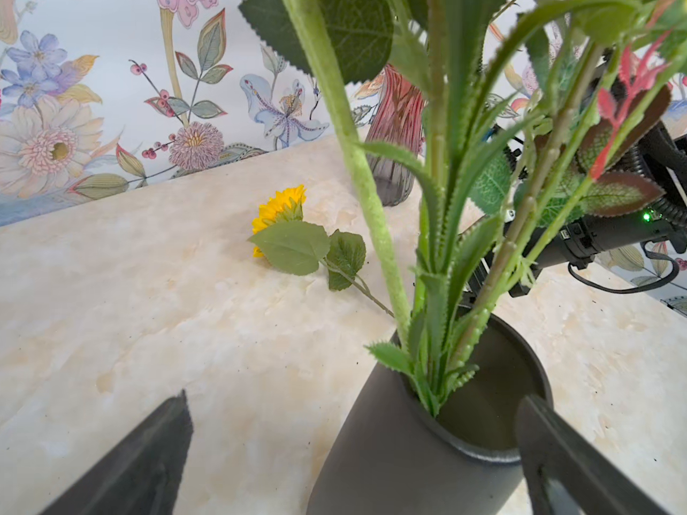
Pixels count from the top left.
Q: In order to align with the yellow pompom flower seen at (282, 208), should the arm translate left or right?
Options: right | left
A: left
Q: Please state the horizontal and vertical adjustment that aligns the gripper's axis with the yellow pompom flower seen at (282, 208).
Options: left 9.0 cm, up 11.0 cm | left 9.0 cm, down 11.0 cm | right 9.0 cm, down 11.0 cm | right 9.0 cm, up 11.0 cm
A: left 9.0 cm, down 11.0 cm
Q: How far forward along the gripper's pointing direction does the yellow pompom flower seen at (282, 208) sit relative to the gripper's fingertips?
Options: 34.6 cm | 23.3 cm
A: 34.6 cm
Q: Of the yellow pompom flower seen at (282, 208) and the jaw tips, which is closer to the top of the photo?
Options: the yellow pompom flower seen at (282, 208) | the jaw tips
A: the yellow pompom flower seen at (282, 208)
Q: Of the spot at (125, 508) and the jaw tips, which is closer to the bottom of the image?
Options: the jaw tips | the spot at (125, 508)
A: the spot at (125, 508)
